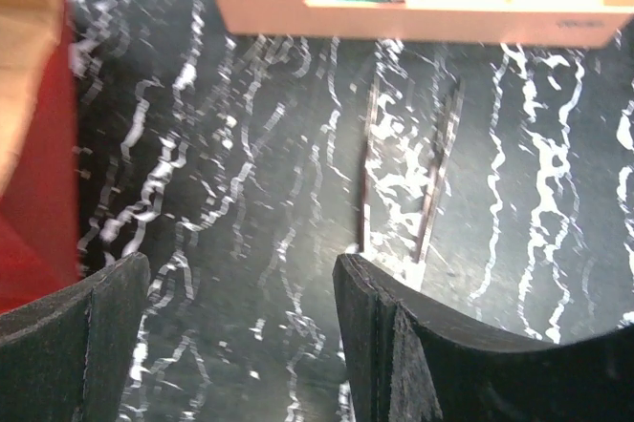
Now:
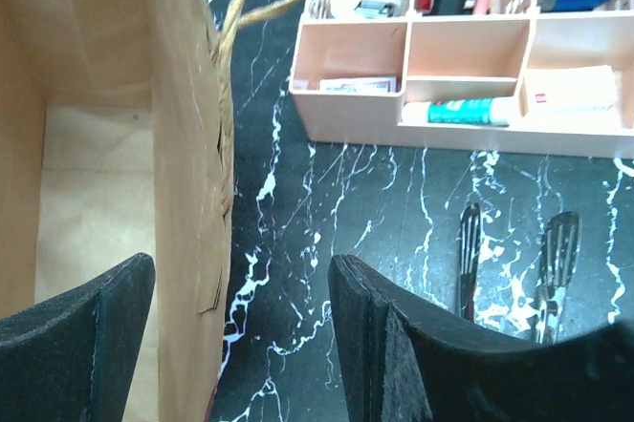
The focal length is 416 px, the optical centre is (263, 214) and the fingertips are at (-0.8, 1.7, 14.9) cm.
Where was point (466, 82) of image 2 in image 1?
out of view
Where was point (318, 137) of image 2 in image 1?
[236, 30]
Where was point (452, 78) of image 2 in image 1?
out of view
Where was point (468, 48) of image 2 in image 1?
out of view
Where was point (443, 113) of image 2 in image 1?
out of view
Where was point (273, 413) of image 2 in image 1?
[181, 284]
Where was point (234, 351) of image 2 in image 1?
[148, 231]
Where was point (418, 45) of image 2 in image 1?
out of view
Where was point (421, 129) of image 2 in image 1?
[330, 12]
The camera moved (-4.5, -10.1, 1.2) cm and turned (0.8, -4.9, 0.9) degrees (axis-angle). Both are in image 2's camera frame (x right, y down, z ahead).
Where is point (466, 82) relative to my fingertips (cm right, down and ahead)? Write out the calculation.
In image 1: out of view, so can't triangulate
Depth ≈ 30.9 cm
Right of the camera ≈ 15.2 cm
Down from the camera ≈ -9.9 cm
From the fingertips = (right, down, depth) − fingertips = (15.2, -9.9, 30.9) − (-0.8, 1.7, 14.9) = (16.0, -11.6, 16.0) cm
Between the fingers? no
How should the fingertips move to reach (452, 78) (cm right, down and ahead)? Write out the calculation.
In image 1: out of view, so can't triangulate
Depth ≈ 31.1 cm
Right of the camera ≈ 14.3 cm
Down from the camera ≈ -10.2 cm
From the fingertips = (right, down, depth) − fingertips = (14.3, -10.2, 31.1) − (-0.8, 1.7, 14.9) = (15.1, -11.9, 16.2) cm
Between the fingers? no
